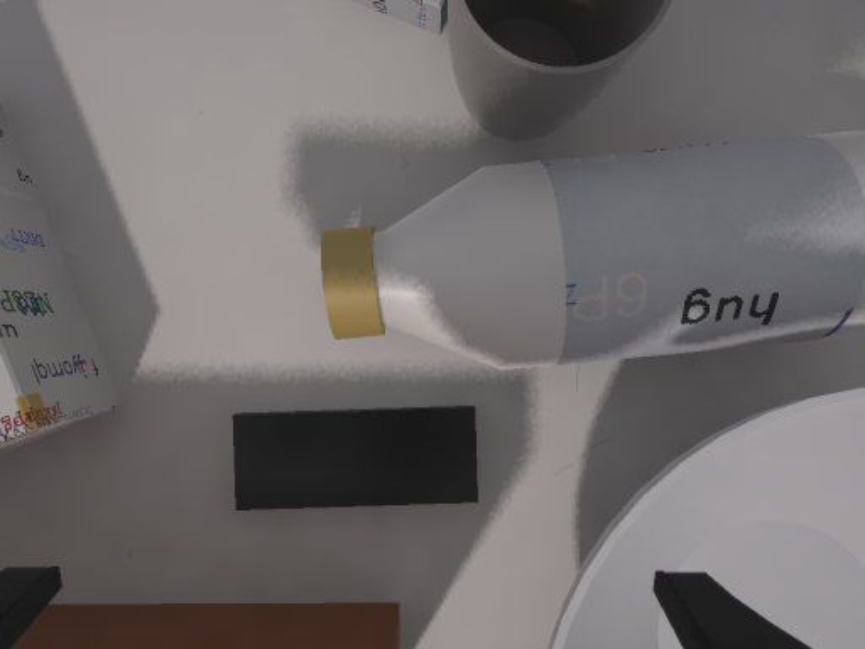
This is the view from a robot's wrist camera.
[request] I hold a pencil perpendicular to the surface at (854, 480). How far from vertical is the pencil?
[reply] 43 degrees
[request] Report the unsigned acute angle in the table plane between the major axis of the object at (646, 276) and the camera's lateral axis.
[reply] 5 degrees
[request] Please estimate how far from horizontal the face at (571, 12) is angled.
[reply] 82 degrees
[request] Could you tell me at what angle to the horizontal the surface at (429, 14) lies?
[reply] 89 degrees
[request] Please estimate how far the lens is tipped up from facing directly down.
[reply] 0 degrees
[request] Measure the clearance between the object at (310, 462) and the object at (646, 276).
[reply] 2.0 cm
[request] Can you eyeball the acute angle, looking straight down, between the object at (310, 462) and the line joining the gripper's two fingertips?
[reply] 3 degrees
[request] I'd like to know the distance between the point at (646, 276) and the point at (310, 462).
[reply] 11.4 cm
